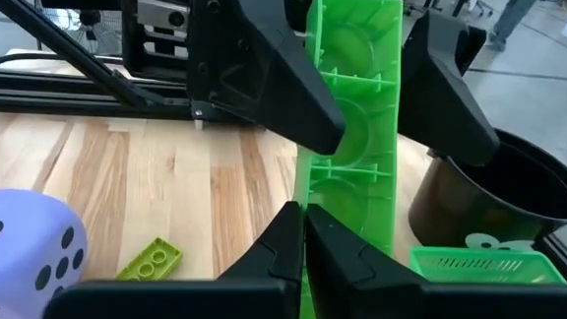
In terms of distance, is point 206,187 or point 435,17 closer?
point 435,17

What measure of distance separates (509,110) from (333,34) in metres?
3.443

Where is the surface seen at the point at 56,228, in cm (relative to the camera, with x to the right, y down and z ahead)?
(-16.6, 5.1, 22.6)

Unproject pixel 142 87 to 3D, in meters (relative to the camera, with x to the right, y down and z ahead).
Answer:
(-0.208, -0.106, 0.462)

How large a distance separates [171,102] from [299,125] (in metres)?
0.405

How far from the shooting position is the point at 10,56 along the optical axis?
48.0 cm

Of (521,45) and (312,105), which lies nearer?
(312,105)

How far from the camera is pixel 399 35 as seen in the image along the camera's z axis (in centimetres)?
11.3

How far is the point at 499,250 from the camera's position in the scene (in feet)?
1.067

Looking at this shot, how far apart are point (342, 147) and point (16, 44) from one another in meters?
2.575

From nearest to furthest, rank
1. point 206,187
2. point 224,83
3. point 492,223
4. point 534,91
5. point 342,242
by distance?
point 342,242 < point 224,83 < point 492,223 < point 206,187 < point 534,91

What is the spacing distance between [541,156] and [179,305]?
1.500ft

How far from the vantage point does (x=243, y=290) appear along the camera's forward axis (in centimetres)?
3.4

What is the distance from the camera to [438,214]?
35.2cm

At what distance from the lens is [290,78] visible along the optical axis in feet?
0.311

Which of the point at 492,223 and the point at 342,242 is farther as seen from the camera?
the point at 492,223

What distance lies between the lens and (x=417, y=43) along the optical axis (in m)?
0.148

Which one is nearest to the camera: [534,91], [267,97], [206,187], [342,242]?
[342,242]

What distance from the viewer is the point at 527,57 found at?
408.5 centimetres

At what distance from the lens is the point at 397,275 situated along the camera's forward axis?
0.200 feet

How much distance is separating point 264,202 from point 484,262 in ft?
0.784

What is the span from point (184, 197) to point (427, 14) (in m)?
0.302

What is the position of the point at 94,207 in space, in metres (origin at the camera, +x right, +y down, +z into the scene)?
(-0.200, 0.050, 0.330)
